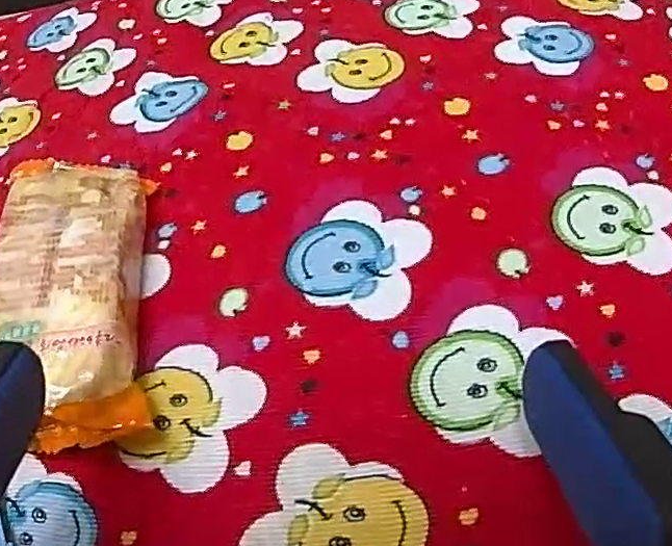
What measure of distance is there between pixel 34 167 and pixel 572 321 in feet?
0.546

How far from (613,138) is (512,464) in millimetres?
110

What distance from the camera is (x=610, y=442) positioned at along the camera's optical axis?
88 mm

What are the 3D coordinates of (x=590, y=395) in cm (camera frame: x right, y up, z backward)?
(4.3, -2.2, -10.0)

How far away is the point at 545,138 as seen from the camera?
18.9cm

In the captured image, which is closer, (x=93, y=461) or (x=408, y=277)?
(x=93, y=461)

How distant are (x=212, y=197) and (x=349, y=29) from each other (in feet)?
0.324

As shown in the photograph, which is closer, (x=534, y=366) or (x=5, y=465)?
(x=5, y=465)

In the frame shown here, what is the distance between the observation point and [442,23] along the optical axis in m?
0.236

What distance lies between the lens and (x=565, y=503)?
12.3 cm

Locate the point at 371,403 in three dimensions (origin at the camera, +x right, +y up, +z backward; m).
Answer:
(0.008, -0.030, -0.146)

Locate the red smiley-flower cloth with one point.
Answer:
(384,126)

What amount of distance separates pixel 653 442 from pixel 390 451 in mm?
63

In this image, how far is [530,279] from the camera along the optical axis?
160 mm

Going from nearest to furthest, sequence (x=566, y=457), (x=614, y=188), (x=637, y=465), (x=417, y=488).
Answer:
(x=637, y=465) < (x=566, y=457) < (x=417, y=488) < (x=614, y=188)

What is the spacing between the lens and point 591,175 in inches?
7.00

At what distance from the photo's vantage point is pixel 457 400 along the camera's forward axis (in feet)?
0.469

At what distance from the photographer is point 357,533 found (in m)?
0.127
